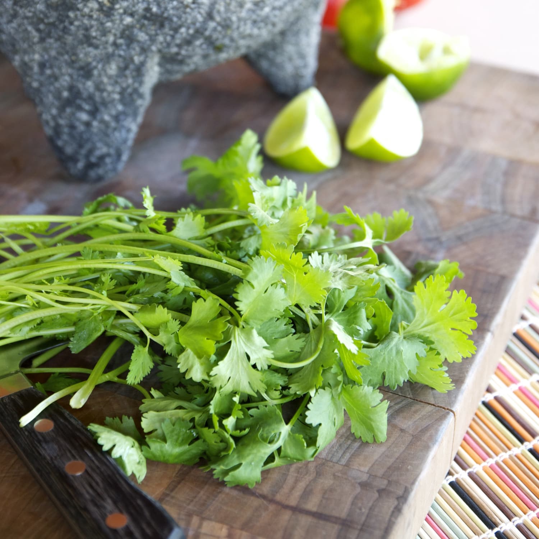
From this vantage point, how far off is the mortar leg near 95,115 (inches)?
Looks like 19.5 in.
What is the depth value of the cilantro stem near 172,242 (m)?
Maybe 0.398 m.
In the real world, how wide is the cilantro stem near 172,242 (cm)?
Maybe 0.3 cm.
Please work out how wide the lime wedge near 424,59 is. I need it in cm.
I'd estimate 5.3 cm.
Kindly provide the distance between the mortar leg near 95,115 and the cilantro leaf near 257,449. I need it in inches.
About 8.4 in apart.
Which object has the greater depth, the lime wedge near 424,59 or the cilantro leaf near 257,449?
The lime wedge, by depth.
